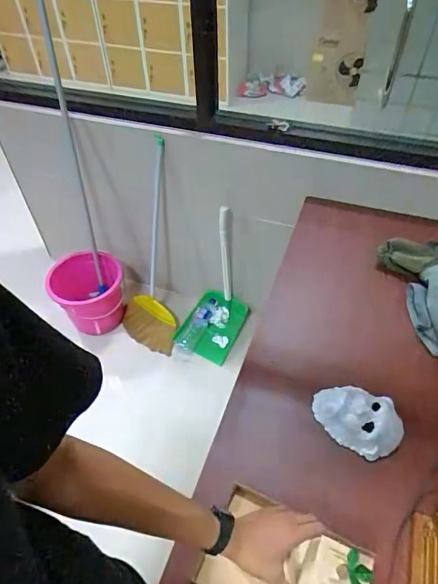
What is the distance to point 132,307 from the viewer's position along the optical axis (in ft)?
6.212

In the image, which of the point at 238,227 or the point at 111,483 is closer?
the point at 111,483

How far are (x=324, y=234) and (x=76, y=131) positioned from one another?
1.008m

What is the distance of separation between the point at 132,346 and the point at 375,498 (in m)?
1.357

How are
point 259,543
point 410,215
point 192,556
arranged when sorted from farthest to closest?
point 410,215 > point 192,556 > point 259,543

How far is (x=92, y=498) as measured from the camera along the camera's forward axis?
48.1cm

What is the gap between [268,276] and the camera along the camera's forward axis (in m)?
1.732

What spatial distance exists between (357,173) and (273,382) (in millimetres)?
719

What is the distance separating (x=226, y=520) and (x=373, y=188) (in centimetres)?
109.4

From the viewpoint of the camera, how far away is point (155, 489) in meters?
0.515

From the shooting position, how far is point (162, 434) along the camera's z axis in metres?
1.949

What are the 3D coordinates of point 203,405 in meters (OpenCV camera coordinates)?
(-0.073, 0.520, 1.885)

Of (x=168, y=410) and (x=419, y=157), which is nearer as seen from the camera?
(x=419, y=157)

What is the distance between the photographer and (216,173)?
1368 millimetres

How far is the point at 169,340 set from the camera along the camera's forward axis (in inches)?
73.88

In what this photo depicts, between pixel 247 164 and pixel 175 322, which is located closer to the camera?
pixel 247 164

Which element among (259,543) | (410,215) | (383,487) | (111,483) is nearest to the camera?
(111,483)

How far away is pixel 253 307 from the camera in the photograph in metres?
1.901

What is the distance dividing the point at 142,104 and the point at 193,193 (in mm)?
354

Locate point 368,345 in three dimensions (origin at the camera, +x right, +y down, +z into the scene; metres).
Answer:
(0.387, 0.138, 1.072)

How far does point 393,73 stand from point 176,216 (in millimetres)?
905

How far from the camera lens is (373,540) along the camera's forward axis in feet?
2.499

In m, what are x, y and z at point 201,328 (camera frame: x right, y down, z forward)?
(-0.081, 0.164, 1.873)
